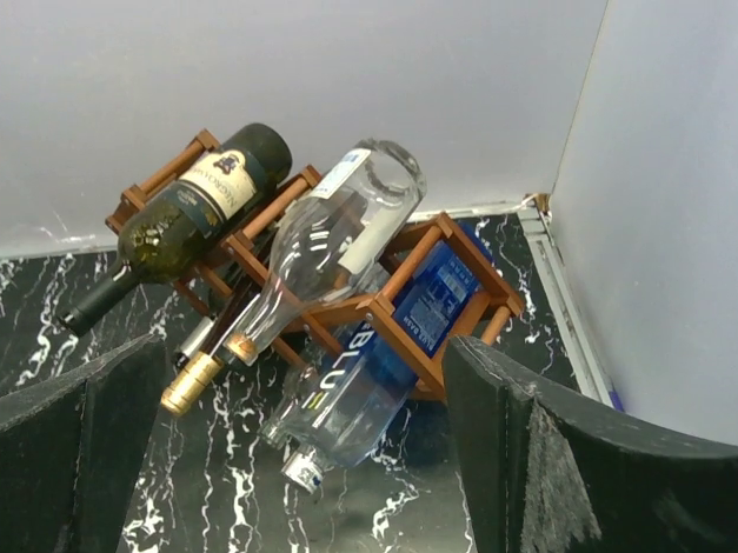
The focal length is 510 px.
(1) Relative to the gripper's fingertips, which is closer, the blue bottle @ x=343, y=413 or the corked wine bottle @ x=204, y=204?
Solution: The blue bottle.
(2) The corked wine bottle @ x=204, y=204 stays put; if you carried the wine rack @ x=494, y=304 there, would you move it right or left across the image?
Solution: Left.
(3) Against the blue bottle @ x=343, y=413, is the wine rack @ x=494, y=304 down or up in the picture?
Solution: Up.
